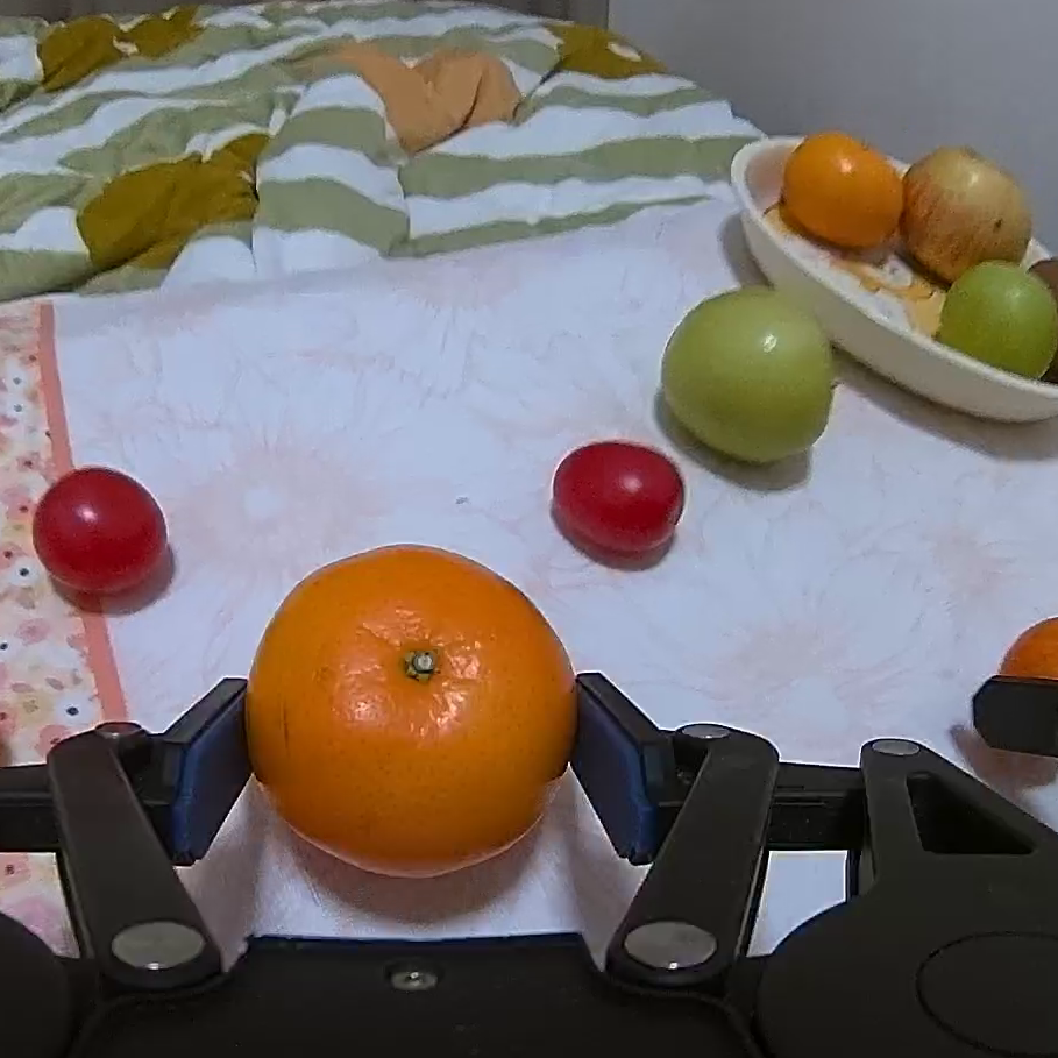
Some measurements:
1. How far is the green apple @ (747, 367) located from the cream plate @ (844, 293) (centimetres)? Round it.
approximately 8 cm
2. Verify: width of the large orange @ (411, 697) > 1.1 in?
yep
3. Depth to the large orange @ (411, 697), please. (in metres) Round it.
approximately 0.13 m
